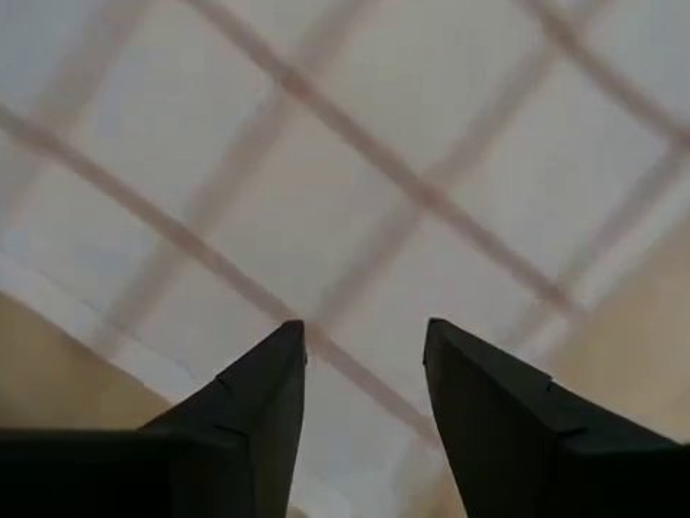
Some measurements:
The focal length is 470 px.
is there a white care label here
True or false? false
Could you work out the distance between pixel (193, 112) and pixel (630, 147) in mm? My estimate is 152 mm.
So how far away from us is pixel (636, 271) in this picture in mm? I'd estimate 181 mm.
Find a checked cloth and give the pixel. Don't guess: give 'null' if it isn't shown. (319, 187)
